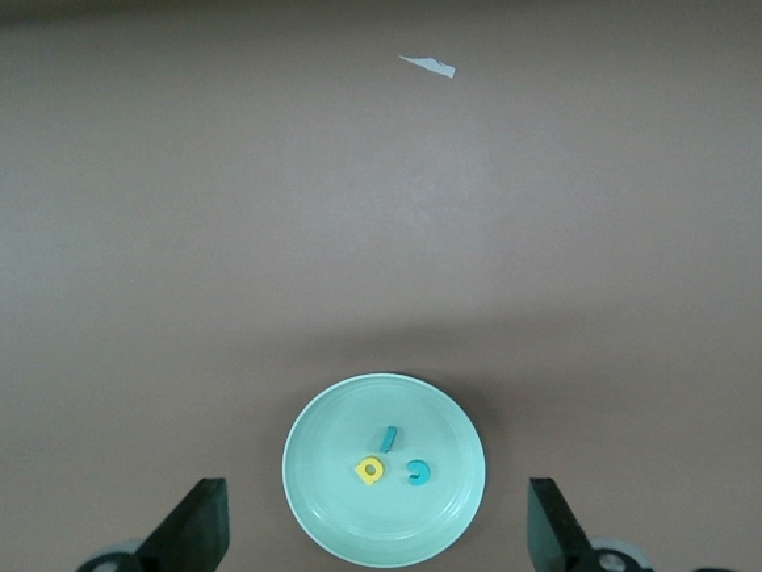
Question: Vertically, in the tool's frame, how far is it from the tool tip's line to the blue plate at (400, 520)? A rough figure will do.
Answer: Down 197 mm.

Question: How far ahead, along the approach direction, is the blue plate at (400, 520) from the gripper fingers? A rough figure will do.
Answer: About 339 mm.

